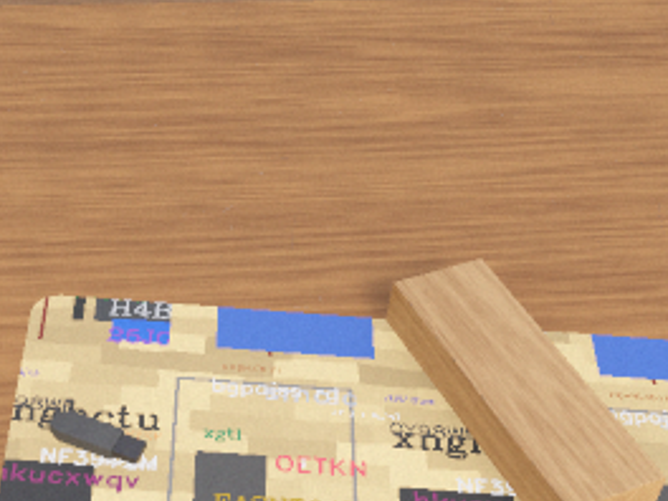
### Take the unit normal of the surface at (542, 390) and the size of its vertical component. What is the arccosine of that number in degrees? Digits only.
0

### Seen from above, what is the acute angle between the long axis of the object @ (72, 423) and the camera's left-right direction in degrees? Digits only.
19

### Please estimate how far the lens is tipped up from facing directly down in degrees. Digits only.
49

